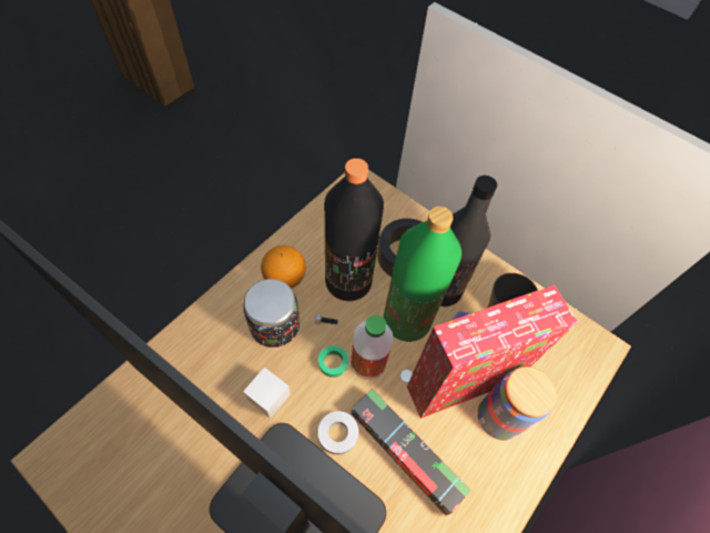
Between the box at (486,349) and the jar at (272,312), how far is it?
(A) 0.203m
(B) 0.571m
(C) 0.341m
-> C
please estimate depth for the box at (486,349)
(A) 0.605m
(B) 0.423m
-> A
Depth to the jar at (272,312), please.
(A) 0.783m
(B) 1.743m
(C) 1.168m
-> A
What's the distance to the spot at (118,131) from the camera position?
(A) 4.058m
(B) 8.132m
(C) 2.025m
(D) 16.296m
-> C
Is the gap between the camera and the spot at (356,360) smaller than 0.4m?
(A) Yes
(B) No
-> B
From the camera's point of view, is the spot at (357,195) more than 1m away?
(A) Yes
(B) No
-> B
